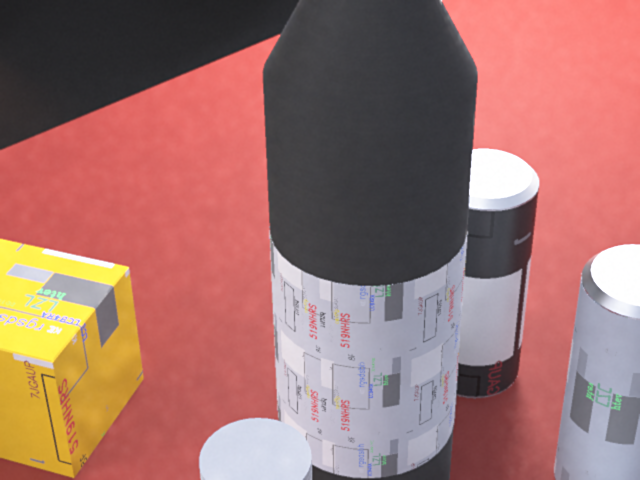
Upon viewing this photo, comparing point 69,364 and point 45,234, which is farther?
point 45,234

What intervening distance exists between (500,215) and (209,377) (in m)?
0.200

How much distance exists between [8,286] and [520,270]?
0.869 ft

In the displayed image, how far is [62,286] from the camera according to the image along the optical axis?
2.069 feet

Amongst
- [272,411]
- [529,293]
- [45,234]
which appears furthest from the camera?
[45,234]

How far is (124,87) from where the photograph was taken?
2.267 metres

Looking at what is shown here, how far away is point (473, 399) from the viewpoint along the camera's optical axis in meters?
0.675

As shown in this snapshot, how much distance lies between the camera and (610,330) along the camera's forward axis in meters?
0.537

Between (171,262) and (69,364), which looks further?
(171,262)

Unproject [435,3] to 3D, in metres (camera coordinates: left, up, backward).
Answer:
(-0.045, 0.091, -0.471)

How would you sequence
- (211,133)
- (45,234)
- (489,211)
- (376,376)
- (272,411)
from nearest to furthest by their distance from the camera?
(376,376) < (489,211) < (272,411) < (45,234) < (211,133)

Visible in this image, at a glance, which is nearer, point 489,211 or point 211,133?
point 489,211

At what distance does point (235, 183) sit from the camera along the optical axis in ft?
2.804

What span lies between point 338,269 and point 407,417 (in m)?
0.092

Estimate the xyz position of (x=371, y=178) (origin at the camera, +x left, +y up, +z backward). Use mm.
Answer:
(-20, 24, -476)

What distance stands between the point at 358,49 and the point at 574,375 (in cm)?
20.6

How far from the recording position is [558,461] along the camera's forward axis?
61.1 cm

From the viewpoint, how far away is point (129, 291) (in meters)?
0.651

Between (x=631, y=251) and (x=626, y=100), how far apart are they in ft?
1.343

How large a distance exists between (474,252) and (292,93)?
17.7 centimetres

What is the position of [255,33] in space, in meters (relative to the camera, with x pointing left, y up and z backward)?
(0.129, 0.414, -2.440)

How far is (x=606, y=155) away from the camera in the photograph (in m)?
0.878

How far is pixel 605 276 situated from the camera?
21.45 inches
